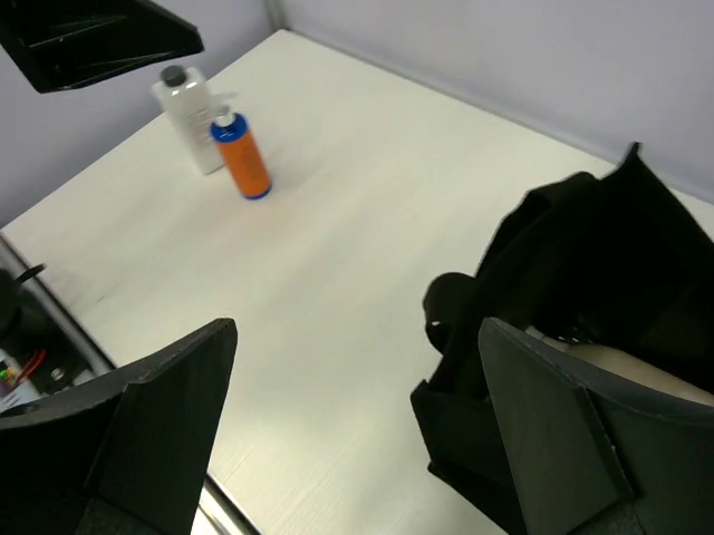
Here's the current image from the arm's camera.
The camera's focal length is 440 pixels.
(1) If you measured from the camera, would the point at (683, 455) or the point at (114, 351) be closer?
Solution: The point at (683, 455) is closer.
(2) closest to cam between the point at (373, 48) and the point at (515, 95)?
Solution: the point at (515, 95)
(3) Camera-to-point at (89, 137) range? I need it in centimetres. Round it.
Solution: Maybe 82 centimetres.
